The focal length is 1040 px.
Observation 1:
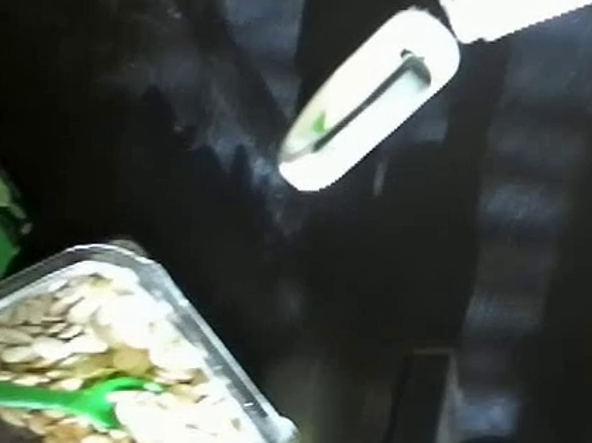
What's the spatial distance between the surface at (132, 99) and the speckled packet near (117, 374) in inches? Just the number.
5.7

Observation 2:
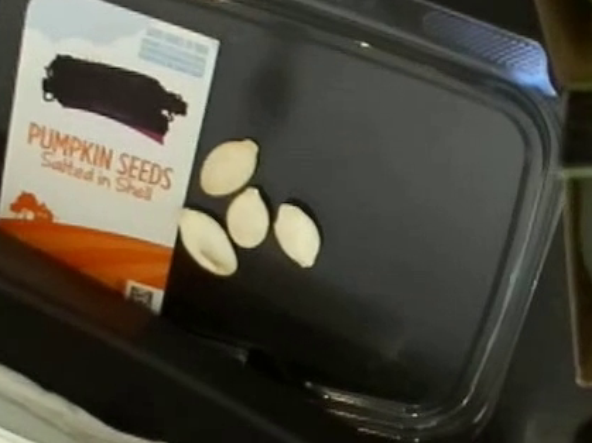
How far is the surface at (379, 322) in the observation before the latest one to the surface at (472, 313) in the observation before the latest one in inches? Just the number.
2.1

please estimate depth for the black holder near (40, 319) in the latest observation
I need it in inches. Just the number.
11.6

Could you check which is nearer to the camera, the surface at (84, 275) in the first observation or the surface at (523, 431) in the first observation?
surface at (84, 275) in the first observation

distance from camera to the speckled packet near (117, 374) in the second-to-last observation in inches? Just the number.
22.9

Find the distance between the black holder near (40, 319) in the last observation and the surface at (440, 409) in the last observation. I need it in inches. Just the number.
4.5

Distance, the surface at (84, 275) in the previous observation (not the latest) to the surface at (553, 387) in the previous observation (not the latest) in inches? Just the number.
10.9

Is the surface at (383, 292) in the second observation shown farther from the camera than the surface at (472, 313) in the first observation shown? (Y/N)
N.

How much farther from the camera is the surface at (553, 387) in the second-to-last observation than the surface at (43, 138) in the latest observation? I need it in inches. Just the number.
12.0

